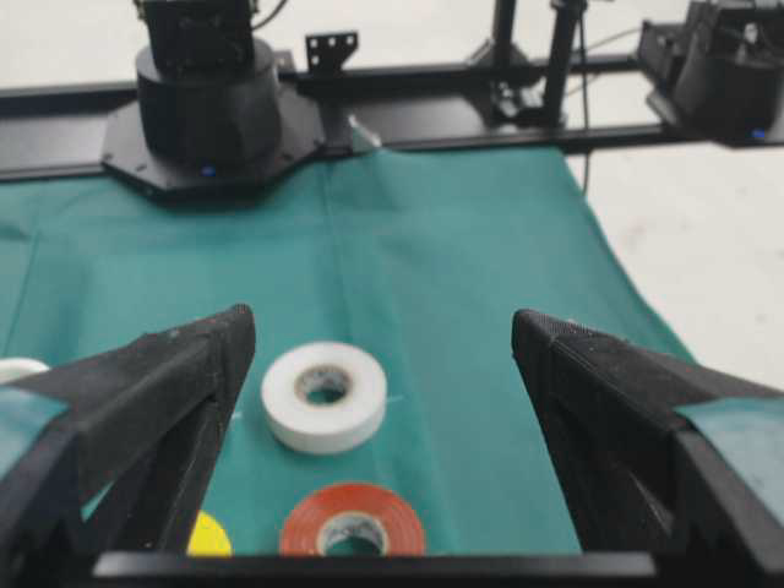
<question>Any idea how wide the tape near <325, 388> is?</question>
<answer>7.5 centimeters</answer>
